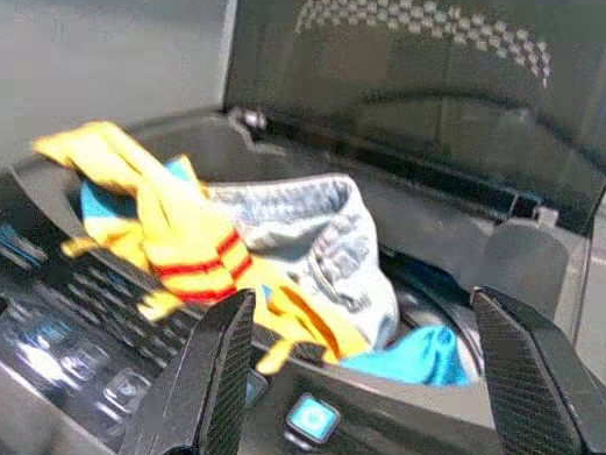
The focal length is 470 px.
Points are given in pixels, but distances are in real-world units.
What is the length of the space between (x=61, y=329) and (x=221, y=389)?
0.606 feet

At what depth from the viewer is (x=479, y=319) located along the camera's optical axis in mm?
108

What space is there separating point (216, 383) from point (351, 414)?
132 millimetres

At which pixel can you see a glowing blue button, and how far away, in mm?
(312,416), 190 mm

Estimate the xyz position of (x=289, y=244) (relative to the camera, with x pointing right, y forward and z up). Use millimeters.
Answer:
(-14, 474, -18)

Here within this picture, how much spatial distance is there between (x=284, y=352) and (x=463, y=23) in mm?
373

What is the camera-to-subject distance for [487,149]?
1.502 feet

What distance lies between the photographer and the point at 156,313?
0.24m

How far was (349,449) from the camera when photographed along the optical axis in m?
0.18

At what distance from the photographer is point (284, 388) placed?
0.20 meters

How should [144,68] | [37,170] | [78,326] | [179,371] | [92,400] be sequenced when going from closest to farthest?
[179,371], [92,400], [78,326], [37,170], [144,68]

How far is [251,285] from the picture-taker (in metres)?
0.37

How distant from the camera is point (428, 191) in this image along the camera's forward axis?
0.47 m

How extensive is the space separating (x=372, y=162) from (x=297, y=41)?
16.4cm

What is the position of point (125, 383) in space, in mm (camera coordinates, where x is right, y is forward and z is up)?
(-77, 202, -68)

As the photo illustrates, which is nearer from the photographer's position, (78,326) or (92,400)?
(92,400)

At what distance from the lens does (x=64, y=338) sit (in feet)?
0.73

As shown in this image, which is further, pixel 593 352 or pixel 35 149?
pixel 35 149
